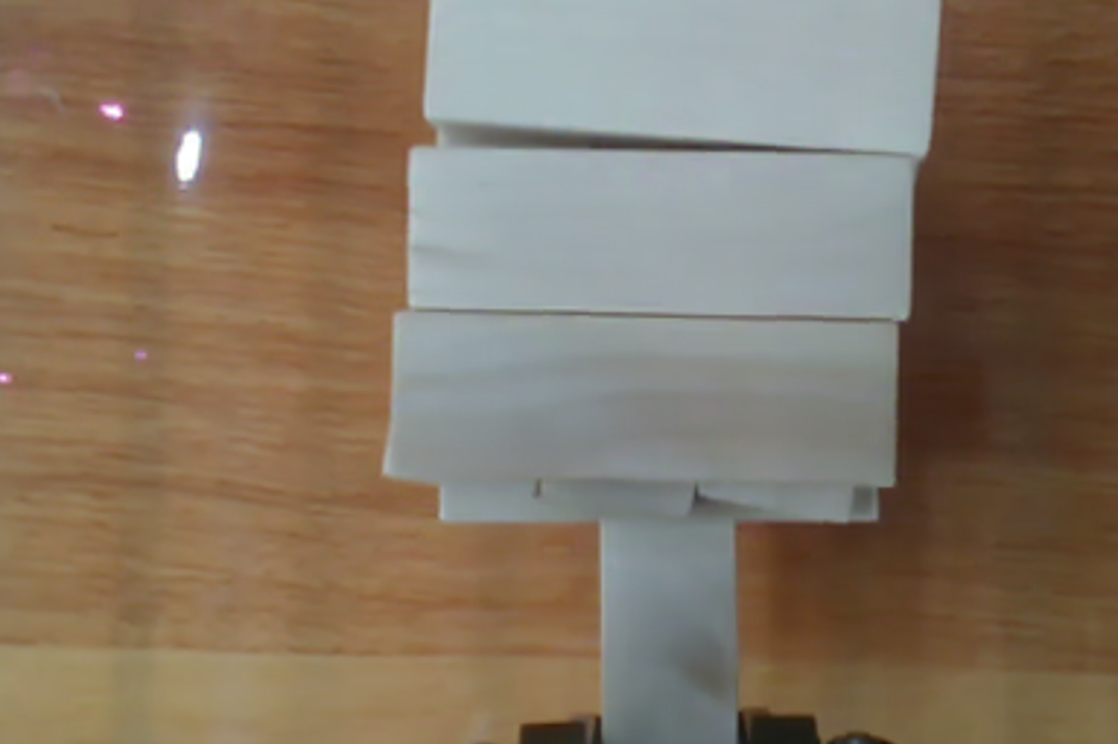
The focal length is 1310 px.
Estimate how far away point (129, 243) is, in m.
0.293
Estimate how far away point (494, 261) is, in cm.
19.5
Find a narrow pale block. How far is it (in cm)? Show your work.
Pixel: (596, 51)
Opposite edges: (431, 38), (935, 71)
Apparent span = √((935 − 431)² + (71 − 38)²) = 505 px
Real span ≈ 7.5 cm
Depth = focal length × real span ÷ apparent span = 1310 × 7.5 ÷ 505 = 19.5 cm
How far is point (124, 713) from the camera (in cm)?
29.3
